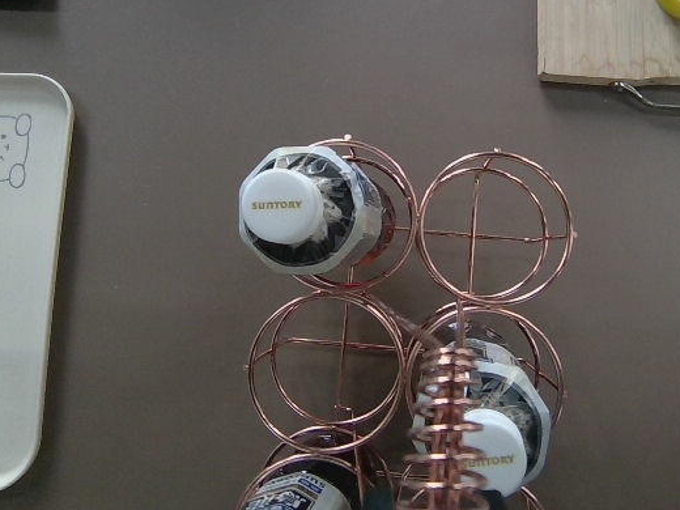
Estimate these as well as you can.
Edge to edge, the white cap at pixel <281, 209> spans 1.5in.
